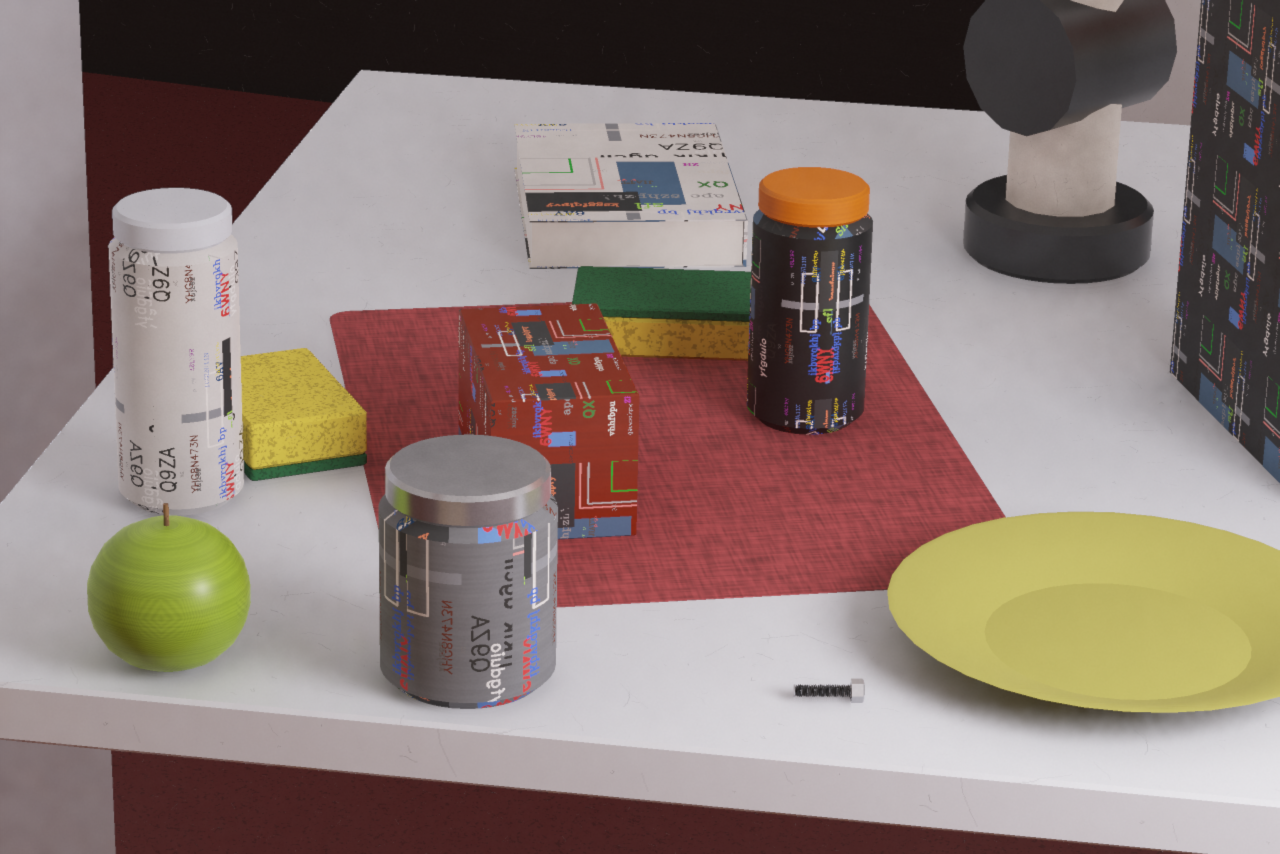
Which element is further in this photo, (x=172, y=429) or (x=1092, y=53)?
(x=1092, y=53)

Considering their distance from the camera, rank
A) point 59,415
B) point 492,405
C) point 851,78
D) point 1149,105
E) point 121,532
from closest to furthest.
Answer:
1. point 121,532
2. point 492,405
3. point 59,415
4. point 1149,105
5. point 851,78

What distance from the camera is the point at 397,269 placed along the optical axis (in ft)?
6.709

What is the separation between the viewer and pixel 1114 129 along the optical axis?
2.045 meters

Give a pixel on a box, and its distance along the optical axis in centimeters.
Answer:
(557, 406), 166.5 centimeters

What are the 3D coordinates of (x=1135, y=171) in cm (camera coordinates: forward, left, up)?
(224.3, -32.0, 16.5)

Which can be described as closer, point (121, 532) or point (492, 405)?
point (121, 532)

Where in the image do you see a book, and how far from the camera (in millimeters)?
(628, 196), 2084 millimeters

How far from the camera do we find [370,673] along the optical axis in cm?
155.6

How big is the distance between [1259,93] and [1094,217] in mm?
291

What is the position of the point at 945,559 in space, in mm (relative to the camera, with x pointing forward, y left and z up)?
(1639, -144, -62)

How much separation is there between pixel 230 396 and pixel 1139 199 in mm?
641

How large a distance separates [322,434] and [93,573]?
0.242 metres

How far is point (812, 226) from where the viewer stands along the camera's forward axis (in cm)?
177.5

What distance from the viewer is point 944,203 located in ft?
7.140

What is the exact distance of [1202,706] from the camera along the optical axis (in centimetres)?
149.9

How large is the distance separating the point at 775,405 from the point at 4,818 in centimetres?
84.9

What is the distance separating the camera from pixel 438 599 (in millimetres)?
1501

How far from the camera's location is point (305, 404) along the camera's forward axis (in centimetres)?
176.6
